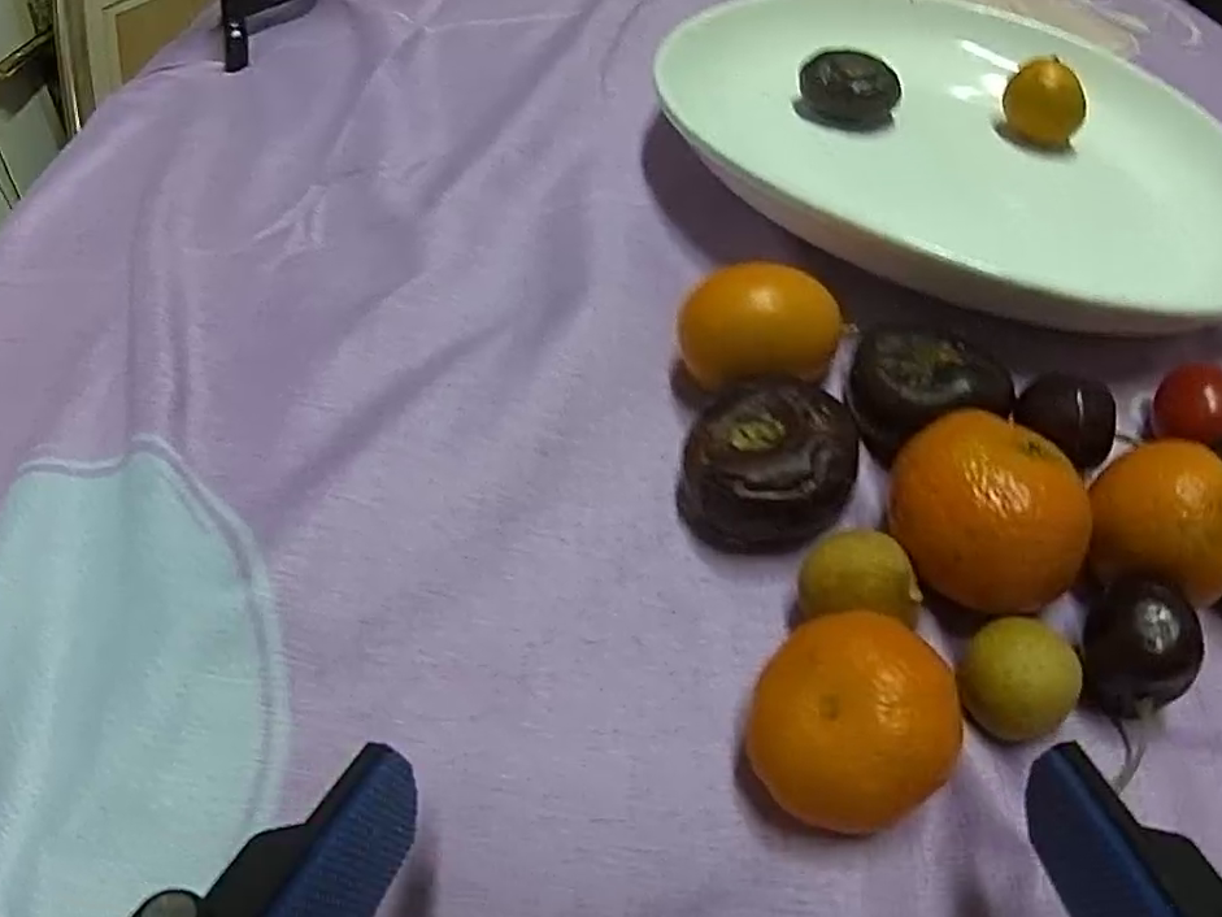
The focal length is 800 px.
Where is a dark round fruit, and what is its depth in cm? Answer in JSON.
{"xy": [772, 455], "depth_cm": 16.9}
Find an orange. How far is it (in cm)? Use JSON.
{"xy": [851, 718], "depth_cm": 12.6}
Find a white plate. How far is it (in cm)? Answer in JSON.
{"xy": [1155, 225], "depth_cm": 26.4}
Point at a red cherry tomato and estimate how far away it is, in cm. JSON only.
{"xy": [1197, 401], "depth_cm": 18.4}
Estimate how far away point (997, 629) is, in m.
0.147
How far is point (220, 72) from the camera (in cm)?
37.6
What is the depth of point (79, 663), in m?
0.142
